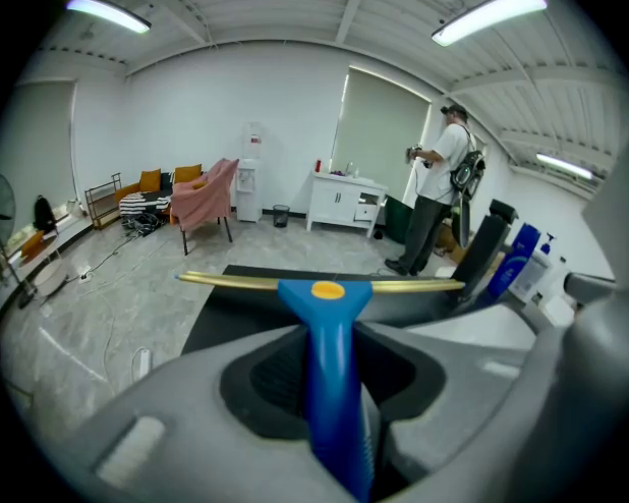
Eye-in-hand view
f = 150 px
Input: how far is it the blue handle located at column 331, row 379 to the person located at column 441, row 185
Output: They're about 1.41 m apart.
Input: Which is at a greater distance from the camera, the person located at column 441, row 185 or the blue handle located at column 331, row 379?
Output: The person is the more distant one.
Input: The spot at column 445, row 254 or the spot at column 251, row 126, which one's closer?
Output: That would be the spot at column 251, row 126.
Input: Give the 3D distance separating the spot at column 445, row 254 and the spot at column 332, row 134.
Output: Around 2.39 m, point to point.
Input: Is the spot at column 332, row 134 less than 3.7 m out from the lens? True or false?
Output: True
